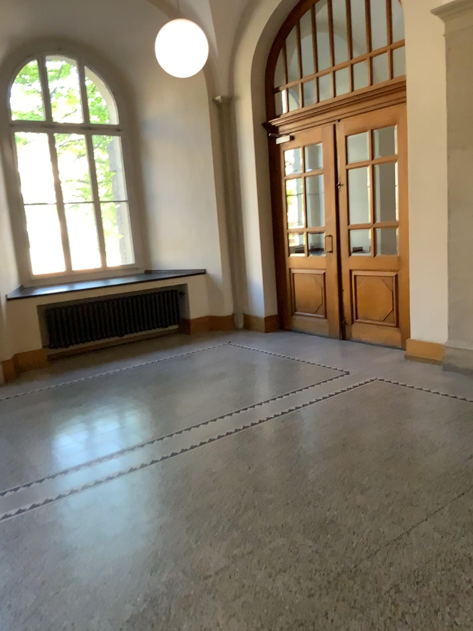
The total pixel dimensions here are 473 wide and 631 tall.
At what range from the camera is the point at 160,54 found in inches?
187

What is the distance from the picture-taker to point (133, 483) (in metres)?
3.29

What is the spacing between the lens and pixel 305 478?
3191 mm

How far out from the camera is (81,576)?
2428 mm

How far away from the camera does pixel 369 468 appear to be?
3248mm

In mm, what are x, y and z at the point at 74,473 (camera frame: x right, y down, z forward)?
(-1070, 1090, 3471)

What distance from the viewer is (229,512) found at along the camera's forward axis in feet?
9.45

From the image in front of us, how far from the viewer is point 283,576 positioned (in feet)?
7.64

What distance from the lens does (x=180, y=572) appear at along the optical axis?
2.42 metres

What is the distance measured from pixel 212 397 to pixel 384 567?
2.65 m

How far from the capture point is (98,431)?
13.6 ft

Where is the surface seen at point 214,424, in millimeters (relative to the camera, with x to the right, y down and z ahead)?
(-169, 922, 4188)

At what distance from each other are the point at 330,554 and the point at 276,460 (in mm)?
1032

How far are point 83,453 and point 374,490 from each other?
2039 mm

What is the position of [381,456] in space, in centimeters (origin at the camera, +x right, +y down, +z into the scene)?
(95, 96, 340)

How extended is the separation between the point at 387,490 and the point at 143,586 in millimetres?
1439
